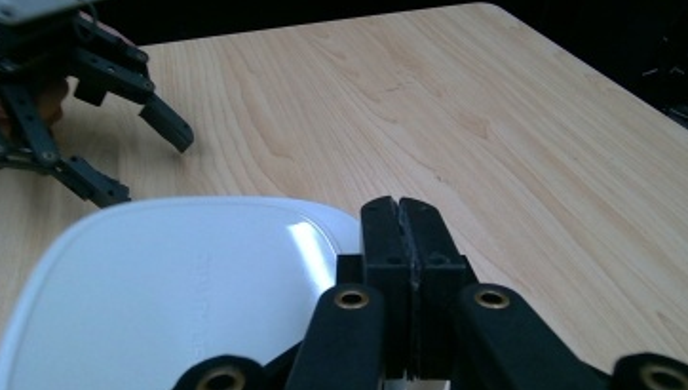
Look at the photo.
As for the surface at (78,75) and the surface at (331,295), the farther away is the surface at (78,75).
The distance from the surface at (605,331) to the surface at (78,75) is 34.9cm.
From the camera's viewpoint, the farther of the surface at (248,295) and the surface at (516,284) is the surface at (516,284).
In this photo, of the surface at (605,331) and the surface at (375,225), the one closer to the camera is the surface at (375,225).
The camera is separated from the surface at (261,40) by 45.1cm.
